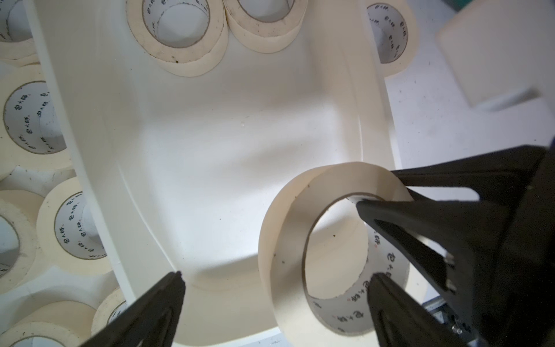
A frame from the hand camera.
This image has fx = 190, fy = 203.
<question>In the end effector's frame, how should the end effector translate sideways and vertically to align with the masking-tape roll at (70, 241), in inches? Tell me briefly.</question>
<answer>It's 10.2 inches to the left and 3.7 inches down.</answer>
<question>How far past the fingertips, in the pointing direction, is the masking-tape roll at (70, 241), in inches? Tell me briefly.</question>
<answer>About 4.7 inches along the axis.</answer>
